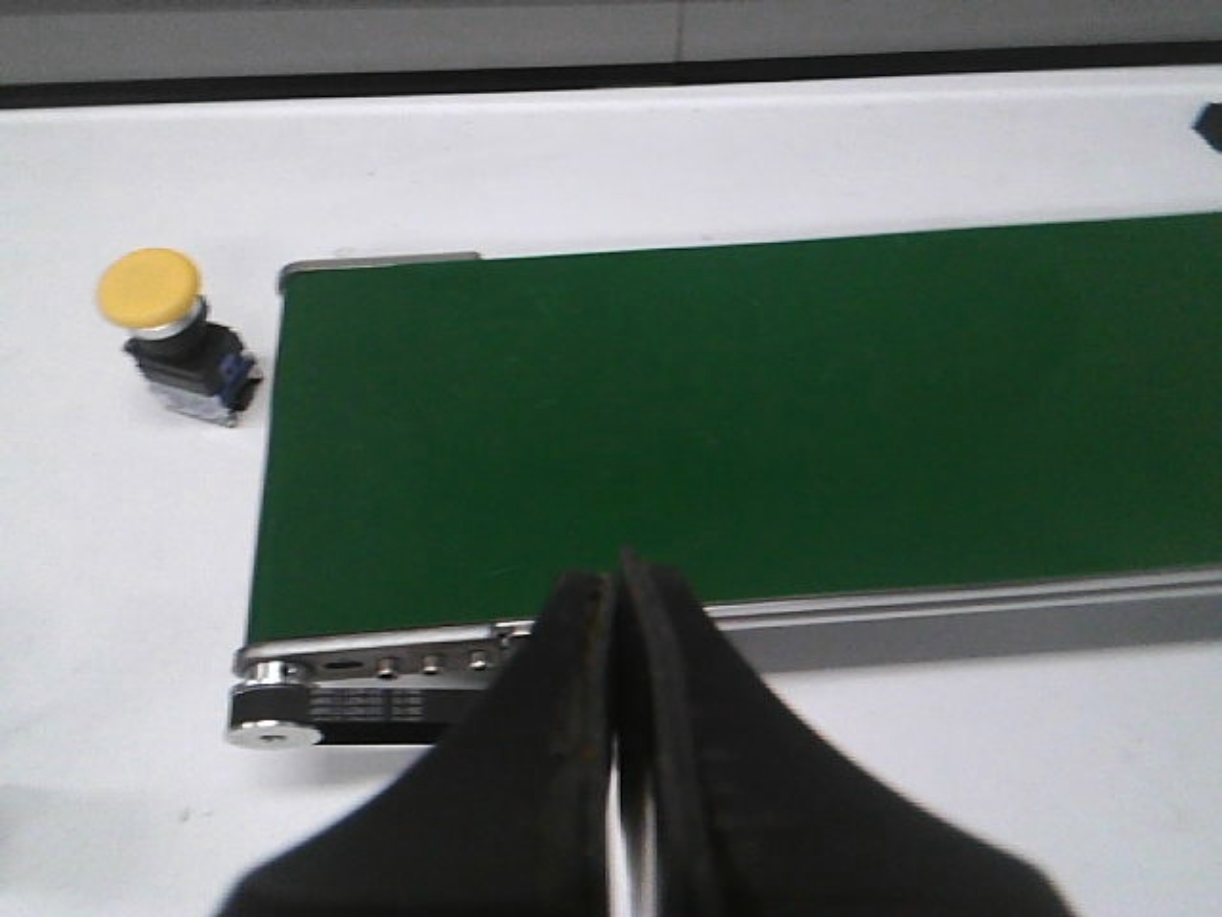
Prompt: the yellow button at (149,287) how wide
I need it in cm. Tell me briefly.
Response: Probably around 3.6 cm.

